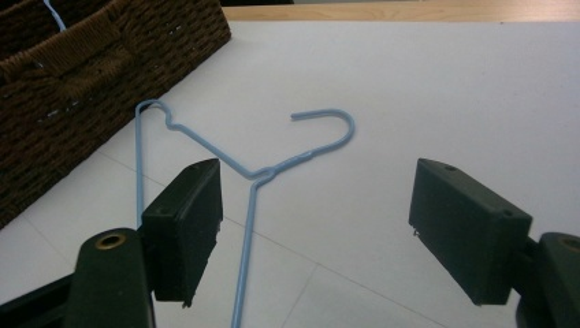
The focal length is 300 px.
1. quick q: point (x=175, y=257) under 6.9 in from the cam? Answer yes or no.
Yes
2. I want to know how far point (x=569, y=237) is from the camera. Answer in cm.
6.5 cm
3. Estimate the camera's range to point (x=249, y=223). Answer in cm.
21.5 cm
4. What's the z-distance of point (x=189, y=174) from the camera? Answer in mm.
91 mm
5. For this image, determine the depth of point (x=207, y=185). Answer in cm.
8.8 cm
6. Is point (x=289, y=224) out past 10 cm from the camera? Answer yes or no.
Yes
